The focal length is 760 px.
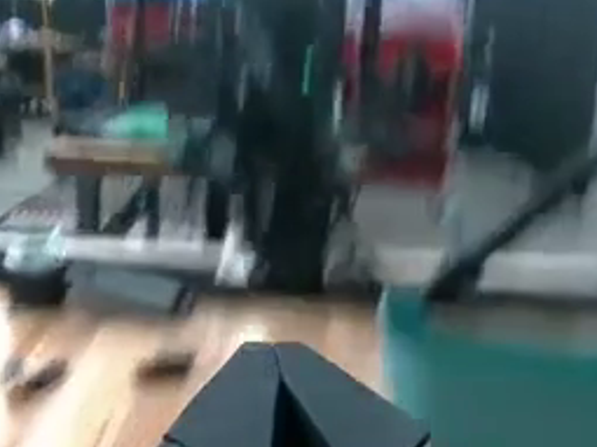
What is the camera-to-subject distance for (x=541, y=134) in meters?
4.248

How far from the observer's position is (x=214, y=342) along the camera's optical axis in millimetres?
660

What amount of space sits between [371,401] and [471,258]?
0.714 m

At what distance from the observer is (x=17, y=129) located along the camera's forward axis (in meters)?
5.144

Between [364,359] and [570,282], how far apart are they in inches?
11.86

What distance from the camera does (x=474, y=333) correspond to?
2.369 ft

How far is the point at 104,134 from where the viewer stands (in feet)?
6.531

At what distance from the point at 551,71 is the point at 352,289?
3733 millimetres

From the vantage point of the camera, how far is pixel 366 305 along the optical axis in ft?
2.550

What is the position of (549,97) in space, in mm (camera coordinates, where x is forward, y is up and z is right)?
(4218, 668, 1311)

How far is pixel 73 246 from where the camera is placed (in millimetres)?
898

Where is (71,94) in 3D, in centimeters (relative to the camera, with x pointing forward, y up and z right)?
(510.4, 88.7, -156.8)

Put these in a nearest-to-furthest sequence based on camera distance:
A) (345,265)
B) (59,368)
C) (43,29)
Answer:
1. (59,368)
2. (345,265)
3. (43,29)

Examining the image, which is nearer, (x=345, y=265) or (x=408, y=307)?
(x=408, y=307)

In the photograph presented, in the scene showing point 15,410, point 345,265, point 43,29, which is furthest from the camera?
point 43,29

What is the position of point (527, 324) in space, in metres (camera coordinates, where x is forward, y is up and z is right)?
(0.751, -0.097, 0.216)

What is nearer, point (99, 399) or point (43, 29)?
point (99, 399)

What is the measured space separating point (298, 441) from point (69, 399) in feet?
1.614

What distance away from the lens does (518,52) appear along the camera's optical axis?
4253mm

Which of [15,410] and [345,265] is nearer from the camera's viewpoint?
[15,410]

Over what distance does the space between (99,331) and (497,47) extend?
156.33 inches

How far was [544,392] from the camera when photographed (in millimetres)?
449

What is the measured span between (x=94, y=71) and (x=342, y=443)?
529.4 cm
